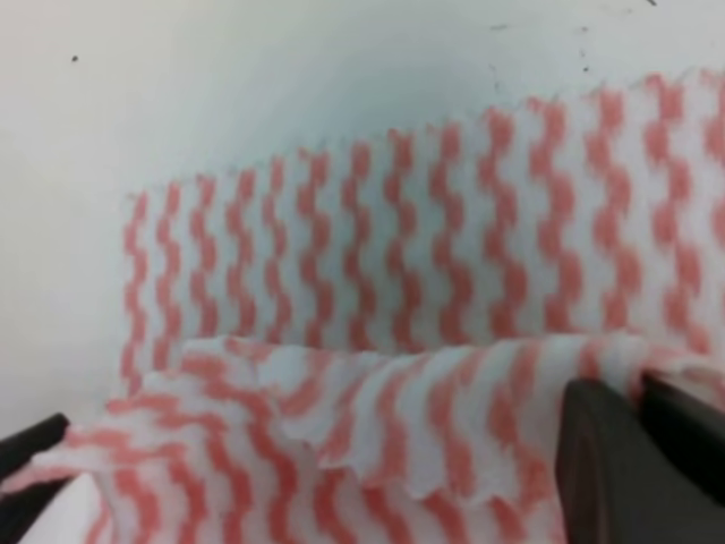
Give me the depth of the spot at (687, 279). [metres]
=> 0.163
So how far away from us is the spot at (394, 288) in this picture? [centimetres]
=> 18.9
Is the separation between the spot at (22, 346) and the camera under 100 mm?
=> No.
